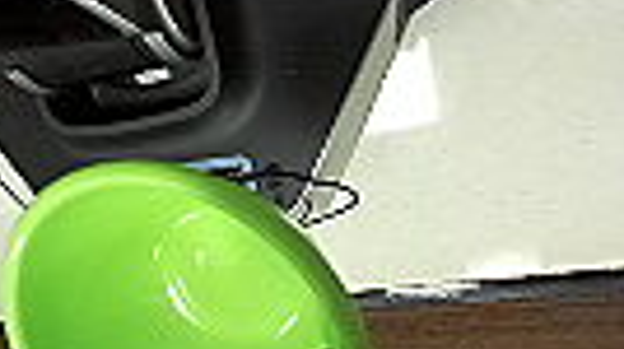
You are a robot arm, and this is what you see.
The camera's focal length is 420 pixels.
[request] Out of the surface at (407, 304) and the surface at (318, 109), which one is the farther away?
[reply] The surface at (407, 304)
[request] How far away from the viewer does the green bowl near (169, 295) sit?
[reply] 17 cm
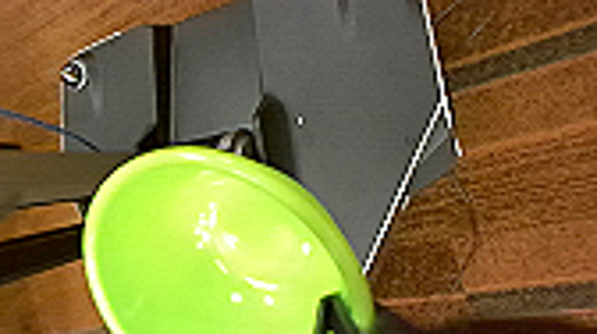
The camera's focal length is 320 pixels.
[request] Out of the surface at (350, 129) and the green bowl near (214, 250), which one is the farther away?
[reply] The surface at (350, 129)
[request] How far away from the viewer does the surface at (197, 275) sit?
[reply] 16 cm
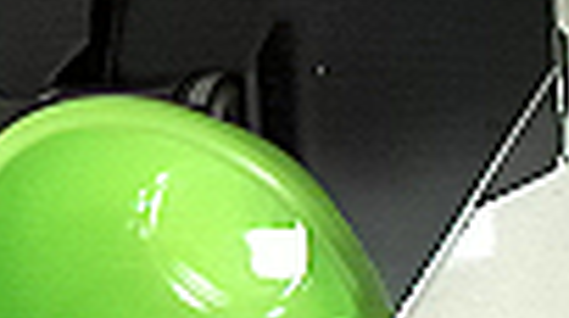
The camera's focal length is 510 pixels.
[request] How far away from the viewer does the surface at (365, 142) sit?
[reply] 41 cm
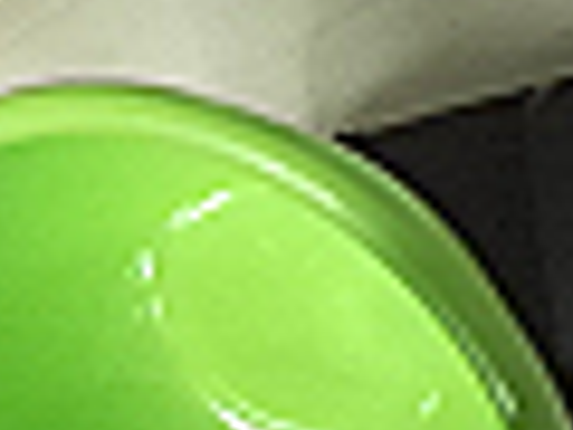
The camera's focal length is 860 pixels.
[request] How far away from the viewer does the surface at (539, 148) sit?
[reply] 57 cm
